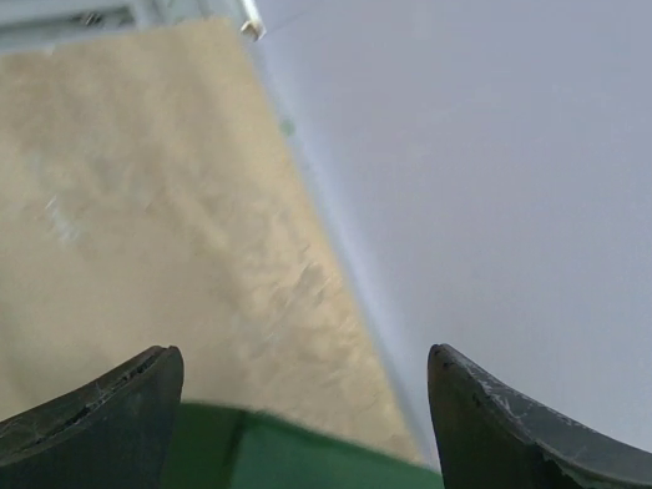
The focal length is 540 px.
Which is farther out, the spot at 569,220 or the spot at 142,399? -> The spot at 569,220.
Find the depth of the spot at 551,413. [centimeters] Roughly is fine. Spell it out. -> Ten centimetres.
Which one is more in the foreground, the spot at 491,327 or the spot at 125,334? -> The spot at 125,334.
How far apart, point to point, are the spot at 484,316 and the spot at 551,413? [centimeters] Roughly is fine. Spell it out. -> Twenty-three centimetres.
Compute the norm of the vector from the spot at 261,131 to the spot at 491,327. [centimeters] Roughly is fine. Spell it out. -> Seventeen centimetres.
Less than 20 centimetres from the camera: is that where the spot at 484,316 is? -> No.
Range to the spot at 261,131? [centimeters] Roughly is fine. Spell it out. -> Thirty centimetres.
